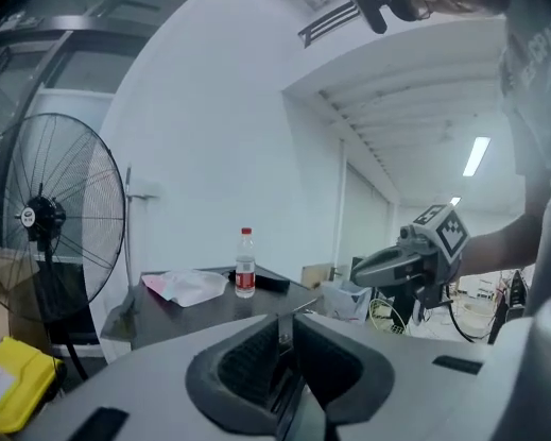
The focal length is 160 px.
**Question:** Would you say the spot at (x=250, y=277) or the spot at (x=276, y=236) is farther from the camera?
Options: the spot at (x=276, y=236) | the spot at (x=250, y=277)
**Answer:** the spot at (x=276, y=236)

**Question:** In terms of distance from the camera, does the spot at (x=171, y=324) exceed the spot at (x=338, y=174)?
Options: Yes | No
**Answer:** No

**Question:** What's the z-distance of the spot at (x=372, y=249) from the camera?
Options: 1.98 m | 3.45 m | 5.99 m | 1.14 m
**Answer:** 3.45 m

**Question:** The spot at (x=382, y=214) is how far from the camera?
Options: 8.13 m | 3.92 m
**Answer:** 3.92 m

